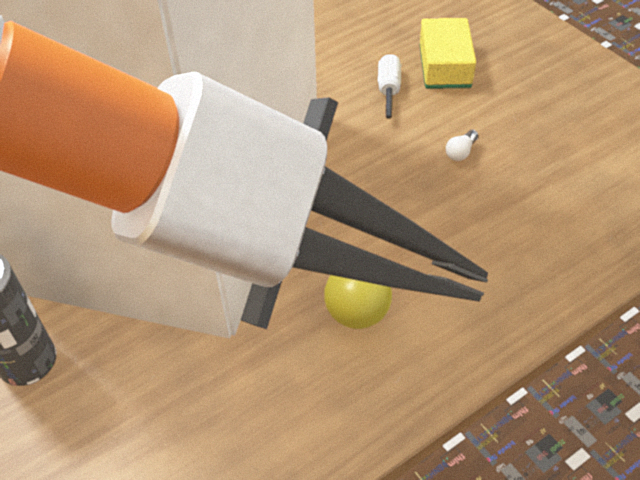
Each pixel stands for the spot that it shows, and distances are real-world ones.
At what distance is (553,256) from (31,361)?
0.497 metres

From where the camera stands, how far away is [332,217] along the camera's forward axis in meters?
0.330

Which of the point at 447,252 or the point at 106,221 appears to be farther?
the point at 106,221

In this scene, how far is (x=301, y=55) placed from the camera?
771mm

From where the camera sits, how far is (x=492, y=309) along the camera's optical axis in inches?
28.53

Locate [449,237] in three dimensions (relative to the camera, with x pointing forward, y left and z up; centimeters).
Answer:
(78.1, -13.1, 0.3)

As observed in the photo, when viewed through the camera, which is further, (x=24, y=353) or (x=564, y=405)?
(x=564, y=405)

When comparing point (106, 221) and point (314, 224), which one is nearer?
point (106, 221)

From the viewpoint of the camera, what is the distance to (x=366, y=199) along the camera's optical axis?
32.6 cm

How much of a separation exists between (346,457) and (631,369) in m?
1.142

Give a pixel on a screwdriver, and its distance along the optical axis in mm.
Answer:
(389,80), 899 mm

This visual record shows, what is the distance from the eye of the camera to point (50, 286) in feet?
2.365

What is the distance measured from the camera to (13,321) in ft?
2.029

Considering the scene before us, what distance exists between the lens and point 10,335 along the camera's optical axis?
625 mm

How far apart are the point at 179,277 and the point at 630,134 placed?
21.18 inches

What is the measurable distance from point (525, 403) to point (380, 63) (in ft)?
2.914

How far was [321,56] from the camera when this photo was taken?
3.183 ft

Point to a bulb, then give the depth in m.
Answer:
(461, 145), 0.829 m

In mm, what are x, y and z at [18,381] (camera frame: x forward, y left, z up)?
(674, 263, -124)
